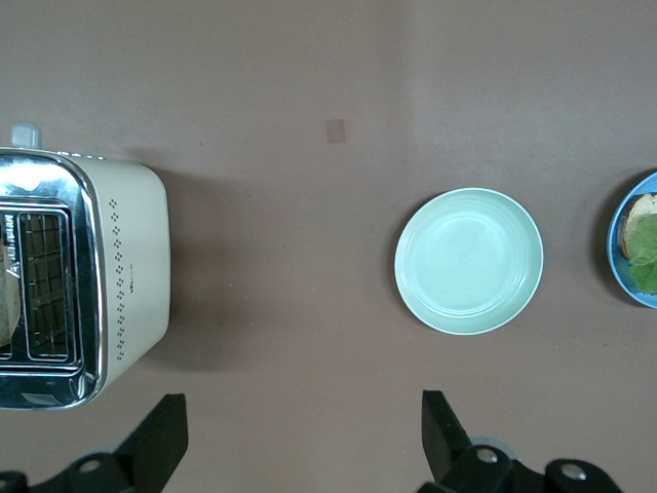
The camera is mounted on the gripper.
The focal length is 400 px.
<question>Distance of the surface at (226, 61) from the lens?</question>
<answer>The depth is 0.505 meters.</answer>
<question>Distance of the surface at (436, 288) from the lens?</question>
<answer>The depth is 0.542 meters.</answer>
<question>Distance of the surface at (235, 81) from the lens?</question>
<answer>The depth is 0.509 meters.</answer>
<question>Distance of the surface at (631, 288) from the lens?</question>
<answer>The depth is 0.530 meters.</answer>
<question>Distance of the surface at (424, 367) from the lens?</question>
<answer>The depth is 0.570 meters.</answer>
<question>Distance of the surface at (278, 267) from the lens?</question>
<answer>The depth is 0.546 meters.</answer>
